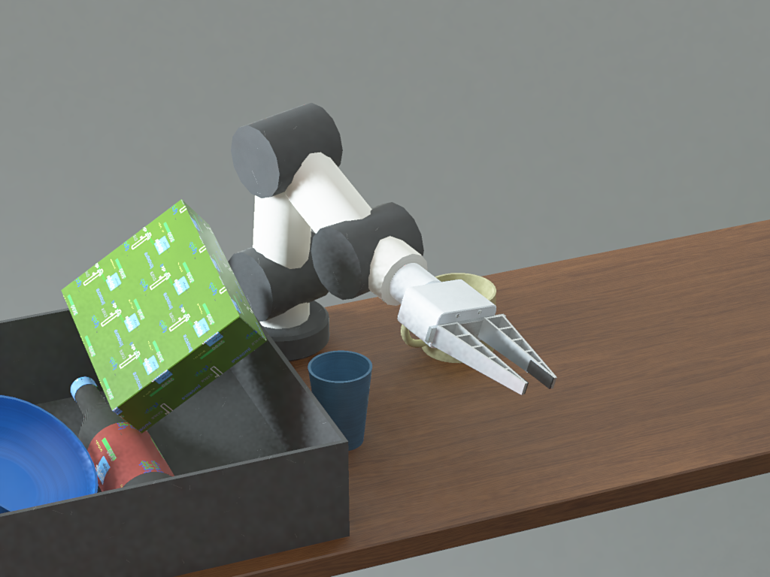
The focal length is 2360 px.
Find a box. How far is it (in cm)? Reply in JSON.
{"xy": [162, 317], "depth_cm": 258.8}
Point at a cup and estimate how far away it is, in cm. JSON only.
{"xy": [343, 391], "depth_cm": 265.3}
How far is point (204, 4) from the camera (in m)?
6.499
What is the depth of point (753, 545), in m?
4.174
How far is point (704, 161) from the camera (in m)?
5.584
